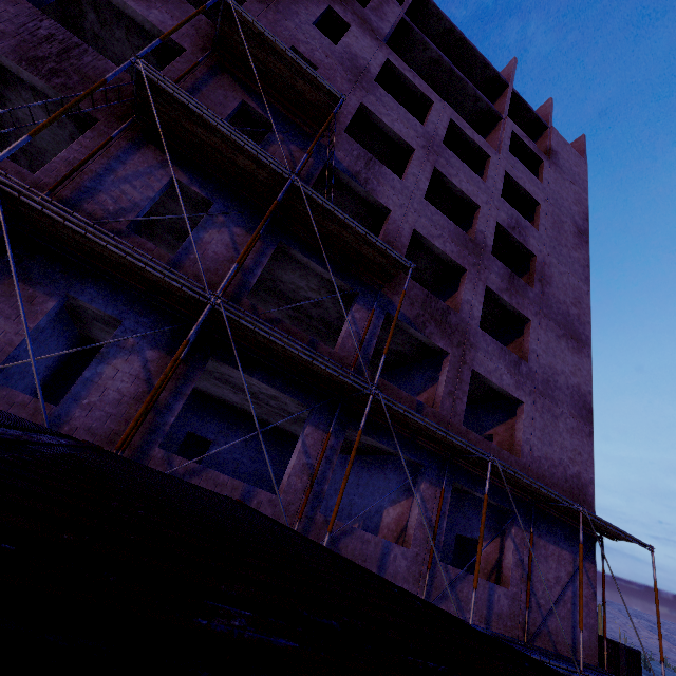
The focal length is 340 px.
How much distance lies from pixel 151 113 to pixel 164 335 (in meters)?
5.58

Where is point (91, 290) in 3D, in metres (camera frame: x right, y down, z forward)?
(-5.27, -1.00, 7.22)

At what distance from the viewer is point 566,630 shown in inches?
429

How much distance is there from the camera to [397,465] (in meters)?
11.9

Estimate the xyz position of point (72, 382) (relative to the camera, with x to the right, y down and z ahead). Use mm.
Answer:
(-10260, 1734, 13055)

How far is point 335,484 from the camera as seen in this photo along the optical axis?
14.8m

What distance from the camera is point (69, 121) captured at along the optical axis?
30.7 ft

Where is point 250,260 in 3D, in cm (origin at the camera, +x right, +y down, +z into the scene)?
(-238, -212, 922)

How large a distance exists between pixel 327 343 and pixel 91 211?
392 inches

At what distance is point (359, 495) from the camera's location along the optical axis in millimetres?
12859

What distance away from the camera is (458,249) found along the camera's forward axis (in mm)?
13875

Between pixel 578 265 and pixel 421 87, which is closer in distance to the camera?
pixel 421 87

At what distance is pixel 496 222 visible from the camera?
52.5 ft

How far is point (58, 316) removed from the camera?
10.4 metres

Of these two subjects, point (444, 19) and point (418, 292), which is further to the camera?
point (444, 19)

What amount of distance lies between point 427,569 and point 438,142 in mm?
16577

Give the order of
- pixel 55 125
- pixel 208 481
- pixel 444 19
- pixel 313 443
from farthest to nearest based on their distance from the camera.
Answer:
pixel 444 19, pixel 55 125, pixel 313 443, pixel 208 481

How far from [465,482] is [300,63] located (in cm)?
1353

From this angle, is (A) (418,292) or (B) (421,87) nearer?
(A) (418,292)

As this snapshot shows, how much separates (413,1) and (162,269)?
24.1 metres

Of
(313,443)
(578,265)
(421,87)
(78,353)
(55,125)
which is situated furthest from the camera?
(578,265)

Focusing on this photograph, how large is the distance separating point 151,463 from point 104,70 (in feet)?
32.5

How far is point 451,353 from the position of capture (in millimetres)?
11953
